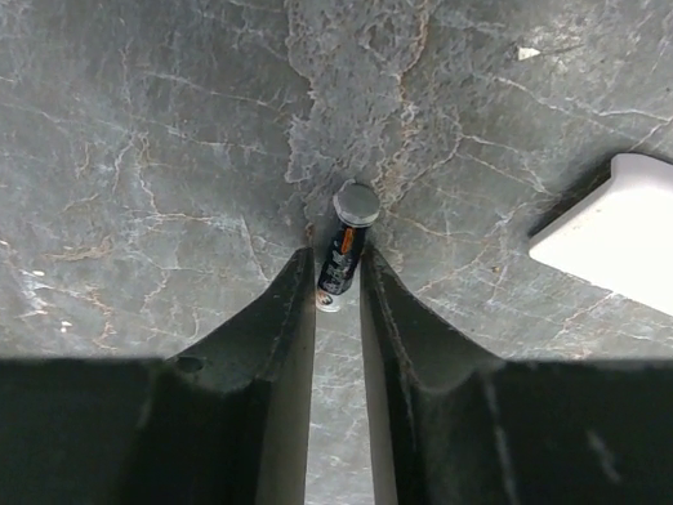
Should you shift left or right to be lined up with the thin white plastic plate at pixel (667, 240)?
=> right
